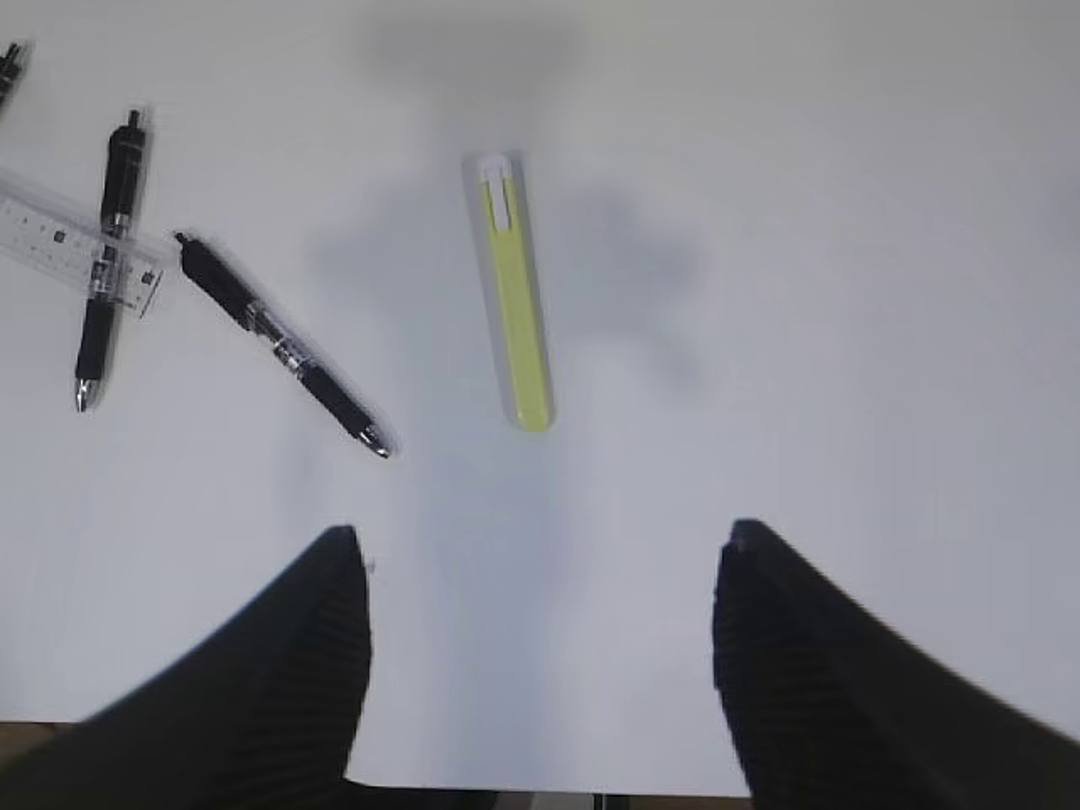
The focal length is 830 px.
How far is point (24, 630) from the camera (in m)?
0.401
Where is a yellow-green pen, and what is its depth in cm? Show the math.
Pixel: (503, 210)
Opposite edges: (495, 156), (538, 431)
Apparent size = √((538 - 495)² + (431 - 156)²) = 278 px
Actual size ≈ 12.7 cm
Depth = focal length · actual size / apparent size = 830 · 12.7 / 278 = 37.9 cm
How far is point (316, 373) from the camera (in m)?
0.384
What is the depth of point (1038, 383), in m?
0.357
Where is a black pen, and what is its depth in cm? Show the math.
Pixel: (199, 262)
Opposite edges: (182, 246), (388, 453)
Apparent size = √((388 - 182)² + (453 - 246)²) = 292 px
Actual size ≈ 14.0 cm
Depth = focal length · actual size / apparent size = 830 · 14.0 / 292 = 39.8 cm
